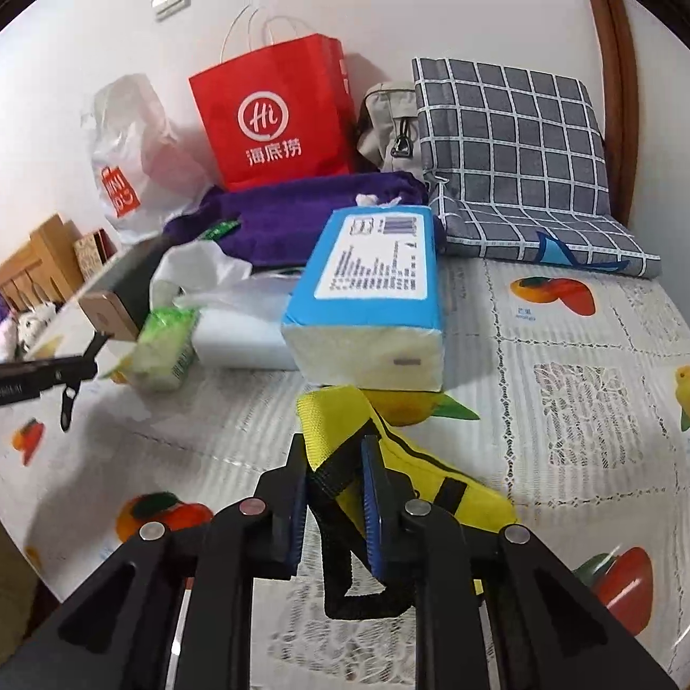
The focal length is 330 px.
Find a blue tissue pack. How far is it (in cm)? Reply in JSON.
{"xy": [362, 317], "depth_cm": 16.8}
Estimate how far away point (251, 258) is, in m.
0.326
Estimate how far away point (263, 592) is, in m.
0.129
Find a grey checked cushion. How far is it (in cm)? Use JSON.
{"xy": [509, 142], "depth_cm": 29.8}
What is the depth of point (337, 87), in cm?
36.4
